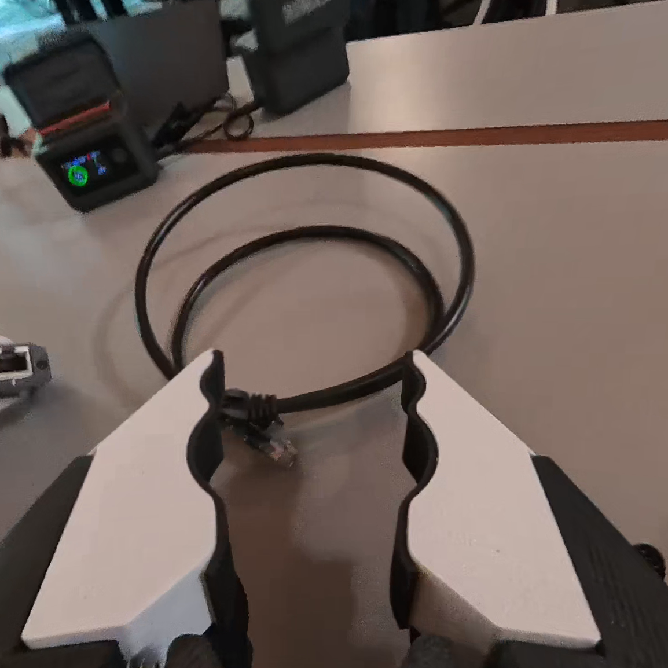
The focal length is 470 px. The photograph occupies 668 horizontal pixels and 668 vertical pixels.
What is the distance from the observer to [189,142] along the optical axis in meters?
0.391

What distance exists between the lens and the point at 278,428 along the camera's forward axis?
0.191 meters

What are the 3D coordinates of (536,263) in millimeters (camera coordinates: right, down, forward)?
(93, -30, 228)

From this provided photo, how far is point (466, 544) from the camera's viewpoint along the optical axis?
0.232ft

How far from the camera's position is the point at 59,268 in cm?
32.9

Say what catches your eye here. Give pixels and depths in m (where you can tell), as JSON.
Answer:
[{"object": "brown strip", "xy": [541, 135], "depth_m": 0.298}, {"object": "grey box", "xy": [297, 44], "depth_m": 0.371}, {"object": "lit screen", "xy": [93, 165], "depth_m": 0.354}, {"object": "black ethernet cord", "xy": [300, 225]}]

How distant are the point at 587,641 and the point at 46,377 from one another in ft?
0.764

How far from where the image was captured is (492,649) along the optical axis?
0.191ft

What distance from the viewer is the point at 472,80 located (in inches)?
14.31

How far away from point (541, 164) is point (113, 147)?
28.5 centimetres

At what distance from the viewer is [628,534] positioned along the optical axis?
5.54 inches

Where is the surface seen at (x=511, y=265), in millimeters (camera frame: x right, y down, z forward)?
(83, -29, 231)

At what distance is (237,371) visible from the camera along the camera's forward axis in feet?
0.734

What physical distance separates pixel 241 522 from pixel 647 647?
0.141m
